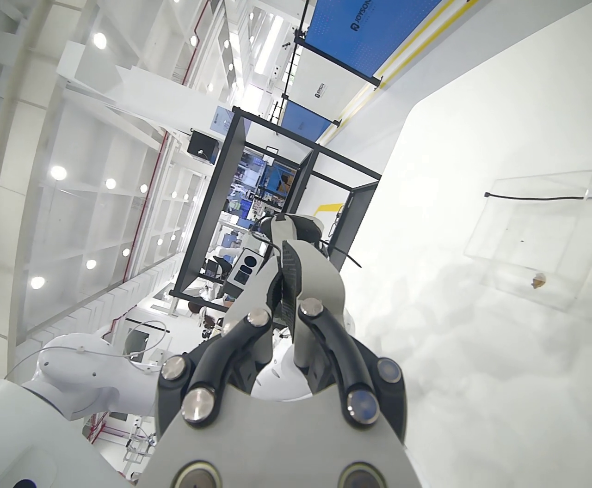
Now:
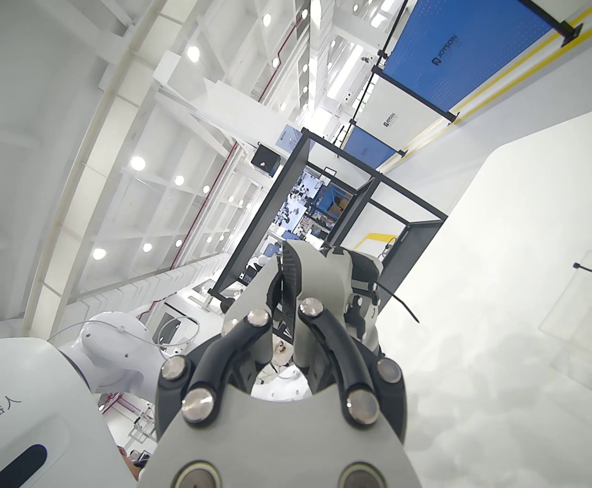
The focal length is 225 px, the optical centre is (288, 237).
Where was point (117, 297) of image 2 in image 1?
[70, 325]
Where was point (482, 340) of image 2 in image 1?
[423, 276]
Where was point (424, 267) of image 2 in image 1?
[370, 225]
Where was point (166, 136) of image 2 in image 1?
[83, 137]
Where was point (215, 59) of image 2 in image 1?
[125, 43]
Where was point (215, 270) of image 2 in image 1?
[174, 272]
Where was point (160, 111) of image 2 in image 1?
[72, 109]
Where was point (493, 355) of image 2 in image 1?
[433, 286]
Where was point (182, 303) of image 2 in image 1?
[146, 315]
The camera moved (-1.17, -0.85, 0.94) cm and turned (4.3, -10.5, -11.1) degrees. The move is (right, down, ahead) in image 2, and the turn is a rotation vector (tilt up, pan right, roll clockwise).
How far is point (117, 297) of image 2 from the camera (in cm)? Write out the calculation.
Match in image 1: (70, 325)
Lens distortion: too large to triangulate
Depth by eye ~ 318.8 cm
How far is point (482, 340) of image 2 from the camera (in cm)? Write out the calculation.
Match in image 1: (423, 276)
Lens distortion: too large to triangulate
Depth by eye ~ 28.6 cm
